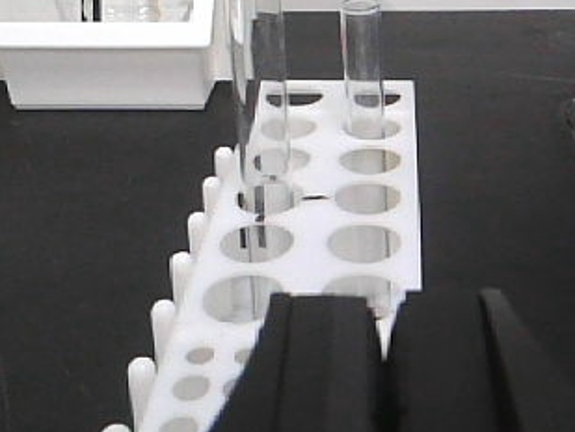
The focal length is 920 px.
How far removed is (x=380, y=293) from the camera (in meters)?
0.279

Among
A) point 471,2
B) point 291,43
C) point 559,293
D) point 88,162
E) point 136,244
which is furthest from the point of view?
point 471,2

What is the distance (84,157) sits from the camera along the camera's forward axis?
1.872ft

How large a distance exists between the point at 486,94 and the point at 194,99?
200mm

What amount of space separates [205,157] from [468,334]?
46.3cm

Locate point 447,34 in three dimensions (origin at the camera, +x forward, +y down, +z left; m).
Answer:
(0.733, -0.147, -0.129)

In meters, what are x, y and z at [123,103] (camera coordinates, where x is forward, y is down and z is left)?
(0.628, -0.076, 0.109)

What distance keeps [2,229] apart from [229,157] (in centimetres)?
18.2

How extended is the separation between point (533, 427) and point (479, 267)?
0.372m

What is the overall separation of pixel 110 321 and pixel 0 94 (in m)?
0.295

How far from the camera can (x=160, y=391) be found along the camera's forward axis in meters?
0.244

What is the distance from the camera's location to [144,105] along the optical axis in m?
0.627

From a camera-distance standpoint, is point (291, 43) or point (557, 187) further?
point (291, 43)

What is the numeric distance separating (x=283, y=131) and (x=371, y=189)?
38 millimetres

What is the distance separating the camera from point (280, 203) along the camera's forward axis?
31.6cm

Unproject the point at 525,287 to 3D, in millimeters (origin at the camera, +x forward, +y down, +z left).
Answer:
(434, 34, -112)

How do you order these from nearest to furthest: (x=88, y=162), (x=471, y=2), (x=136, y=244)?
(x=136, y=244), (x=88, y=162), (x=471, y=2)

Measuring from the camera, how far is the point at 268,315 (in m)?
0.113

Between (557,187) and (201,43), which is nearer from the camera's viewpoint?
(557,187)

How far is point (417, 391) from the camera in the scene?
9.6cm

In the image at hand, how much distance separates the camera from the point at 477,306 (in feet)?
0.362

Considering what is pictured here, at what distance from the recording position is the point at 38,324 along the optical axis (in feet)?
1.415
